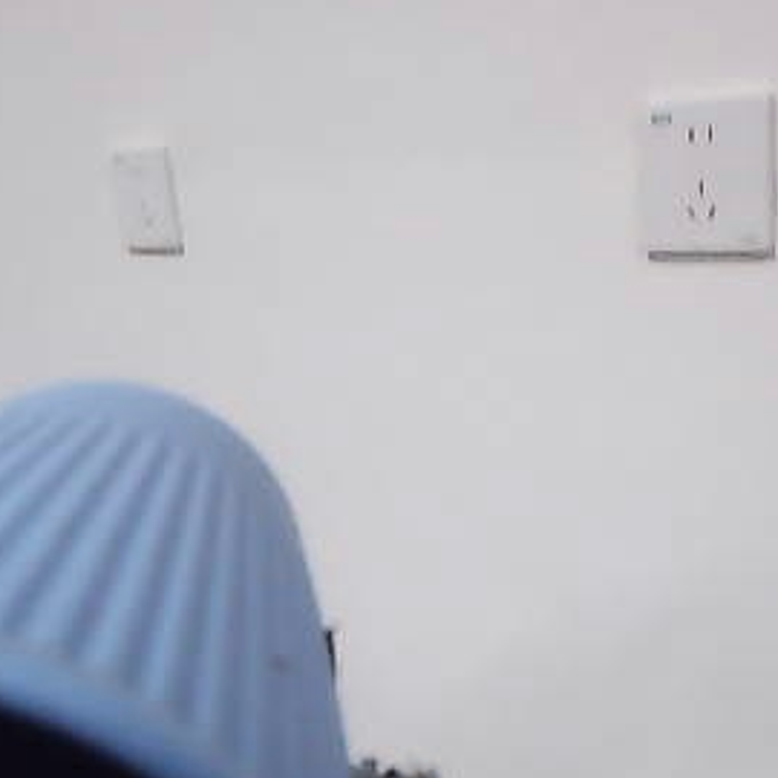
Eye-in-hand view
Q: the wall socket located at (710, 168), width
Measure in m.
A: 0.082
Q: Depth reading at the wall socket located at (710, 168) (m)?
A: 0.729
